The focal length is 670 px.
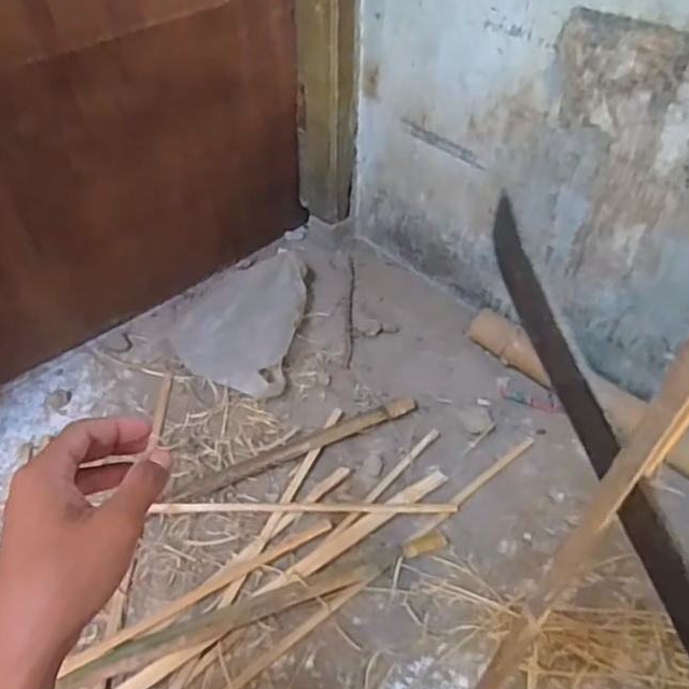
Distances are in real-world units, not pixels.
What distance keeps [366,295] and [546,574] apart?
0.642 metres

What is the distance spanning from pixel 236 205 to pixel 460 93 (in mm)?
470

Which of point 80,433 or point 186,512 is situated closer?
point 80,433

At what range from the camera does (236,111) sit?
118.4 centimetres

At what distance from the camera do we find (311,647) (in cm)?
84.4

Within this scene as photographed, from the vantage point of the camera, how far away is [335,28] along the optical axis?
1116 mm

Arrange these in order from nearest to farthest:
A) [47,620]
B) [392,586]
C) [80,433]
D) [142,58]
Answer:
[47,620], [80,433], [392,586], [142,58]

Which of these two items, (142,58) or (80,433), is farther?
(142,58)

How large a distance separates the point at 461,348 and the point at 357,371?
0.691 ft

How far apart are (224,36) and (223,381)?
1.875 feet

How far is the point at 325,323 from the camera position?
1253 millimetres

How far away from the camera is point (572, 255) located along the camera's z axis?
3.525 feet

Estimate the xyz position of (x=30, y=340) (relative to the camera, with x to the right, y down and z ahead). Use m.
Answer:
(-0.506, -0.006, 1.074)

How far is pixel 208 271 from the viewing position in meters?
1.331

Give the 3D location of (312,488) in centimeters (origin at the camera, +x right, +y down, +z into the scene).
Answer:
(-4.8, 21.6, 100.2)

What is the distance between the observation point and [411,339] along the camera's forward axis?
1257mm

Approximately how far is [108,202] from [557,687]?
0.942 meters

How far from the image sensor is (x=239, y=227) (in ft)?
4.355

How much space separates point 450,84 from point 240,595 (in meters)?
0.837

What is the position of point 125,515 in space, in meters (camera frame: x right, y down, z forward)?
(-0.115, 0.090, 0.351)

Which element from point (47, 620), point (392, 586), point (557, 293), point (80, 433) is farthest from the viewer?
point (557, 293)

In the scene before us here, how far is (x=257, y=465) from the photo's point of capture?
3.358 feet
